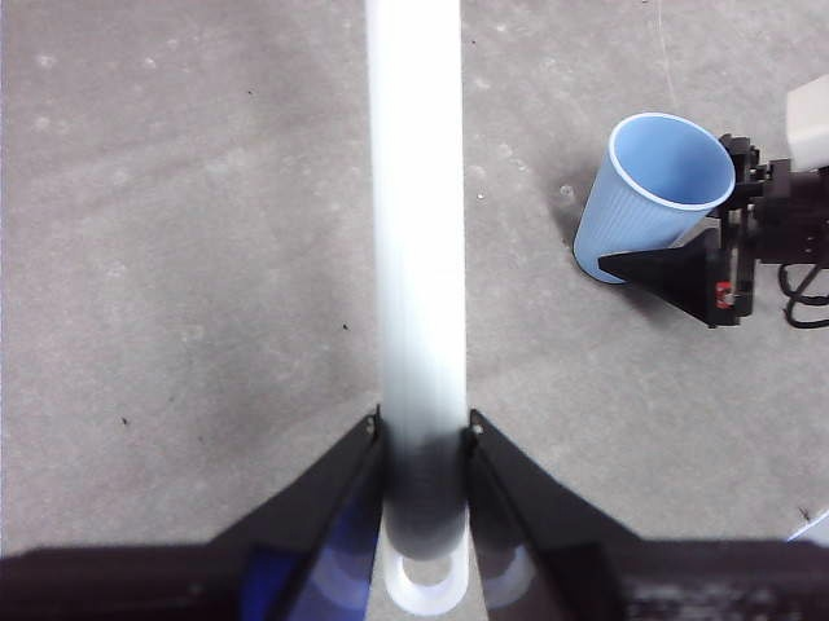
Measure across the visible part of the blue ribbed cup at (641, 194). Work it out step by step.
Physical size ≈ 7.6 cm
Endpoints: (606, 153), (678, 238)
Size in pixels = √((678 − 606)² + (238 − 153)²) = 111 px
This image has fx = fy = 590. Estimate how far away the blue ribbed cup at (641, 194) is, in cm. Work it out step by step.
Depth = focal length × physical size / size in pixels = 590 × 7.6 / 111 = 40.4 cm
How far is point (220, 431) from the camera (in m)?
0.363
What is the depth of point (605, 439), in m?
0.398
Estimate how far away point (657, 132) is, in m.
0.426
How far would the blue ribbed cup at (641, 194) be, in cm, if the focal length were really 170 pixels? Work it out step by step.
Depth = focal length × physical size / size in pixels = 170 × 7.6 / 111 = 11.6 cm
